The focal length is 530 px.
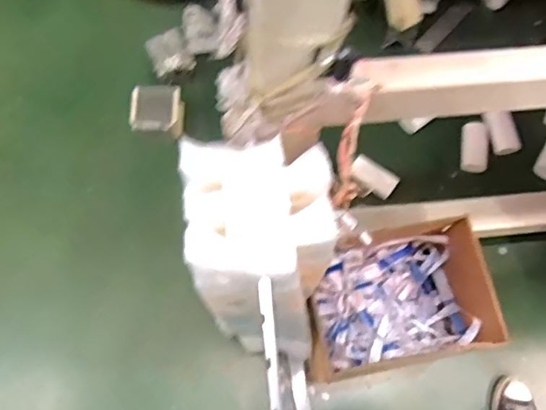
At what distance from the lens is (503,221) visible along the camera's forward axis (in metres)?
1.24

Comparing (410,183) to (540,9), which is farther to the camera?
(540,9)

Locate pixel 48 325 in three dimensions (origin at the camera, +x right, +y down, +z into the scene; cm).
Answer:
(-60.9, 32.8, 143.5)

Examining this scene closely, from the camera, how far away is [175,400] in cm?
136.6

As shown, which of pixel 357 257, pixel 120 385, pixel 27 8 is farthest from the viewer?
pixel 27 8

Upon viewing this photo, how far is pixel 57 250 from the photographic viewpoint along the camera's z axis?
4.815ft

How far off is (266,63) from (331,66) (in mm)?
65

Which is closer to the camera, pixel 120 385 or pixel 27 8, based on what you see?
pixel 120 385

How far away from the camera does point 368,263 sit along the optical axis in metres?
1.18

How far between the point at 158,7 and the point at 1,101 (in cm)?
53.6

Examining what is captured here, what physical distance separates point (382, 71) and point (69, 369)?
120.9 centimetres

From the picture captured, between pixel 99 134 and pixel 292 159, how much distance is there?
975 millimetres

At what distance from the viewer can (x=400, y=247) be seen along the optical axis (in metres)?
1.19

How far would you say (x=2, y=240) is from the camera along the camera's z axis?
147.8 centimetres

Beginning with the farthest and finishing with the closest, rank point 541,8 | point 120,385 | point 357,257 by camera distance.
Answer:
point 541,8 → point 120,385 → point 357,257

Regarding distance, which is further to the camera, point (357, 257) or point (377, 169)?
point (377, 169)

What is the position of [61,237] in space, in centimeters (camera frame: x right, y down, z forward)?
(-59.1, 9.2, 147.9)

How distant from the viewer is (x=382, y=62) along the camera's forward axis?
582mm

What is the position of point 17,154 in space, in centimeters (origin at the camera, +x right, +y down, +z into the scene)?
(-73.0, -14.3, 151.0)

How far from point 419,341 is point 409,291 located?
109 mm

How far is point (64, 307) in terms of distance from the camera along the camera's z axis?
1.43m

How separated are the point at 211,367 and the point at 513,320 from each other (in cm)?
85.3

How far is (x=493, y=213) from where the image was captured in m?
1.25
